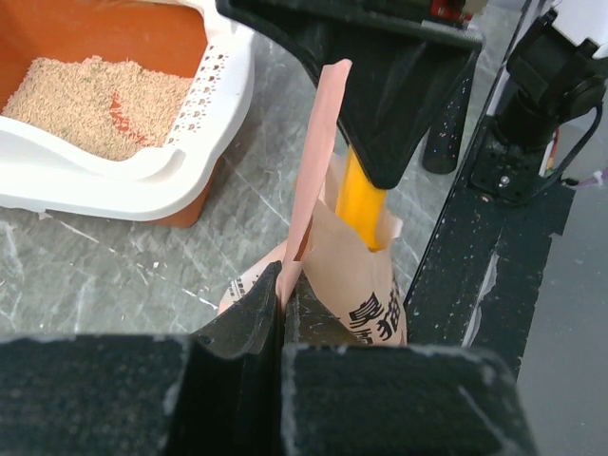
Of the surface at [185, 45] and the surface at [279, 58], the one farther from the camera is the surface at [279, 58].
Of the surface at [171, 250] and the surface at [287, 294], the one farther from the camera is the surface at [171, 250].
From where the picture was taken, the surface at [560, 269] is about 387 millimeters away.
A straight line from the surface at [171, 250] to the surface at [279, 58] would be 320 millimeters long.
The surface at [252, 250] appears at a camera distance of 412 millimeters.
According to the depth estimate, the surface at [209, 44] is 404 millimeters from the camera.
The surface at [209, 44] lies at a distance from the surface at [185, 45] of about 80 millimeters.
